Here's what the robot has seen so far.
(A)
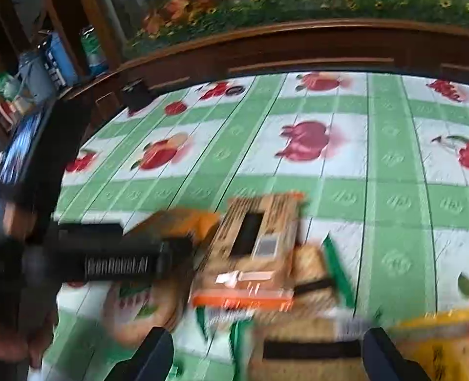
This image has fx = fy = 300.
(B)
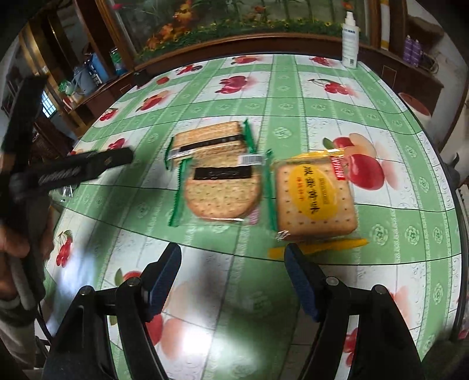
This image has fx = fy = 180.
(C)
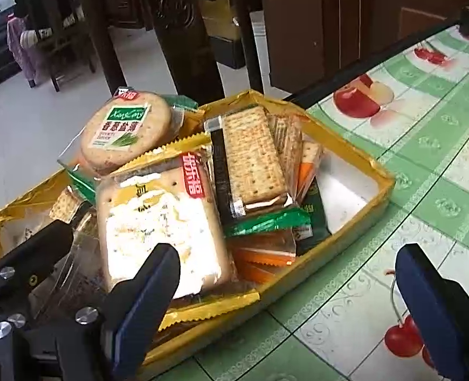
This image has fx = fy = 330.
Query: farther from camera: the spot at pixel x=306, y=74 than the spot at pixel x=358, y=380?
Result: Yes.
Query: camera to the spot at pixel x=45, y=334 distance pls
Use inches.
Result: 3 in.
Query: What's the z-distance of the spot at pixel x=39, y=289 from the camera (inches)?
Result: 6 in.
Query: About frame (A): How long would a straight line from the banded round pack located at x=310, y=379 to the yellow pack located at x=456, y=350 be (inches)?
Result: 4 in.
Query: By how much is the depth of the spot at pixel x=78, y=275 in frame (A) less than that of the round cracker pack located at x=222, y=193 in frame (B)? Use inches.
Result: 1 in.
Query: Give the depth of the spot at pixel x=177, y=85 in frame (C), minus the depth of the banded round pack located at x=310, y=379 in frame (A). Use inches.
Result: 21 in.
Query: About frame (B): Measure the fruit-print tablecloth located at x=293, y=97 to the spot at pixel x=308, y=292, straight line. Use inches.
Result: 11 in.
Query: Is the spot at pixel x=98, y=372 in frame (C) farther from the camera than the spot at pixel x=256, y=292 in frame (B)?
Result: No.
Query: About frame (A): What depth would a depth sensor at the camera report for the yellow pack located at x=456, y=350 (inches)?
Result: 5 in.
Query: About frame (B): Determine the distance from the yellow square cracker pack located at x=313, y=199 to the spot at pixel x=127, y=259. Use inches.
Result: 8 in.
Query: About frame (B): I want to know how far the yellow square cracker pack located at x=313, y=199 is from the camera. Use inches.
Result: 5 in.
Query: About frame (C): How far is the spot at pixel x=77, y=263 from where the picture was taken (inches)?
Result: 7 in.
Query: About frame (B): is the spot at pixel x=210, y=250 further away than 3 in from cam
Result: Yes.
